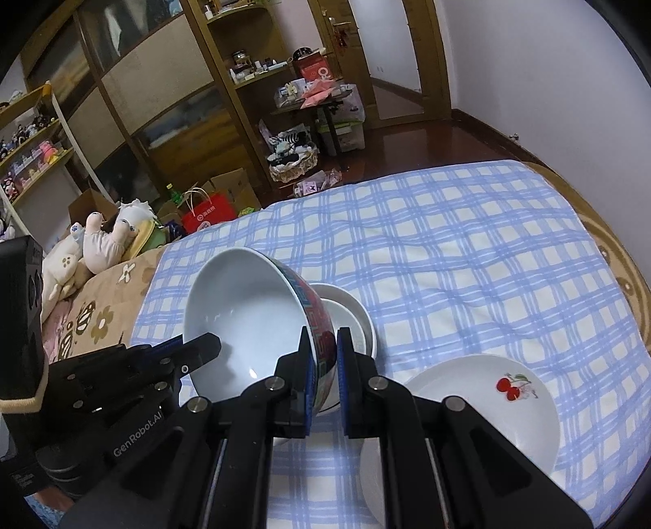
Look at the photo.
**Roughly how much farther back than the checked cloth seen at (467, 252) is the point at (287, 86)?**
The front-to-back separation from the checked cloth seen at (467, 252) back to the point at (287, 86) is 74.7 cm.

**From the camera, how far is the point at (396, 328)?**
From the look of it, the point at (396, 328) is 26.5 cm from the camera.

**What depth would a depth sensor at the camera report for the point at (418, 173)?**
The point at (418, 173) is at a depth of 43.6 cm.

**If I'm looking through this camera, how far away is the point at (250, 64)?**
The camera's distance to the point at (250, 64) comes out to 101.2 cm.

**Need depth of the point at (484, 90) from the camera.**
The camera's distance to the point at (484, 90) comes out to 112.3 cm.

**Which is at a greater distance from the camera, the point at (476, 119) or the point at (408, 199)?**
Of the point at (476, 119) and the point at (408, 199), the camera is farther from the point at (476, 119).

